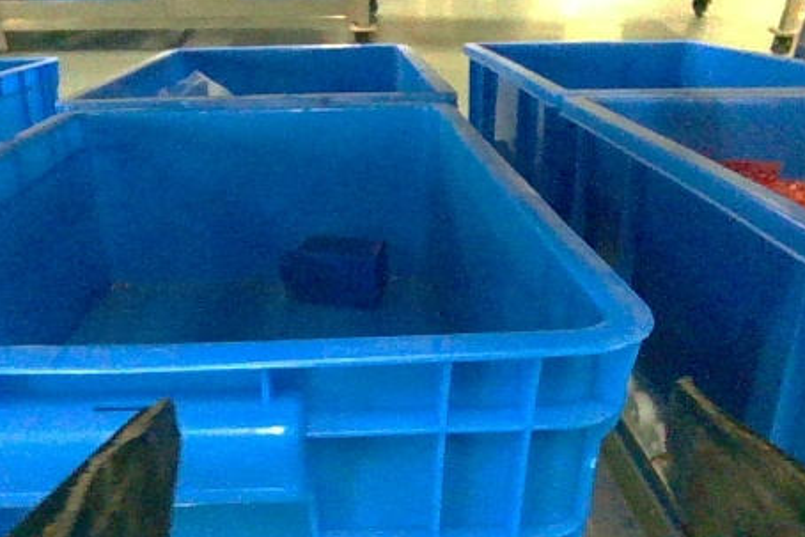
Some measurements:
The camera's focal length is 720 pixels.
How far from the camera would you say the large blue bin at pixel <199, 426> is in millimeters?
Answer: 203 mm
Relative to my fingertips, how far to the side is the large blue bin at pixel <199, 426> in millimeters?
Answer: left: 53 mm
